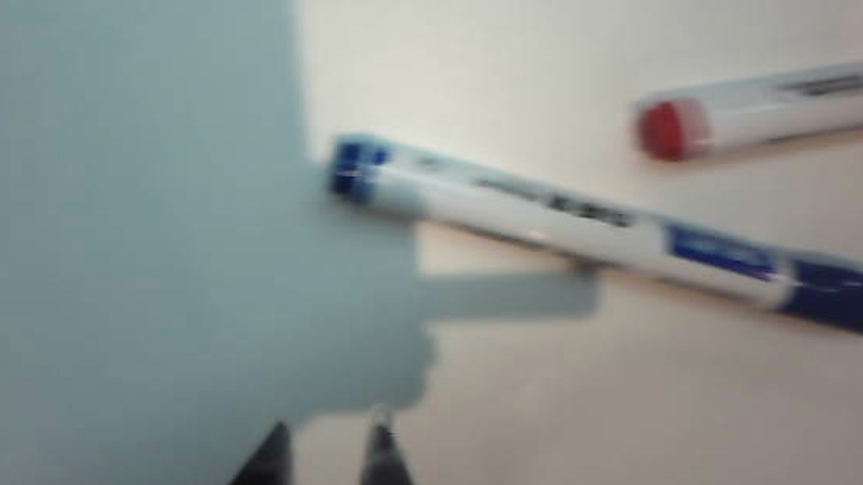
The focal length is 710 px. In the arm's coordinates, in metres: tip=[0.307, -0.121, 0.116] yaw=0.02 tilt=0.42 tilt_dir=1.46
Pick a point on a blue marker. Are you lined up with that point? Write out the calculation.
Blue marker: pixel (592, 235)
Going straight down, the gripper lands at: (344, 285)
Error right in the picture ~ 0.058 m
Error up in the picture ~ 0.016 m
Picture right, in the arm's axes = (cos(yaw), sin(yaw)) = (cos(0.02), sin(0.02)) = (1.000, 0.020)
Picture up, in the arm's axes = (-sin(yaw), cos(yaw)) = (-0.020, 1.000)
Move = error right * picture right + error up * picture up = 0.058 * (1.000, 0.020) + 0.016 * (-0.020, 1.000) = (0.058, 0.017) m
Goal = tip + move = (0.307, -0.121) + (0.058, 0.017) = (0.365, -0.104) m
Distance to move = sqrt(0.058**2 + 0.017**2) = 0.060 m
Lined up (within 0.02 m)? 0.060 >= 0.02, so no
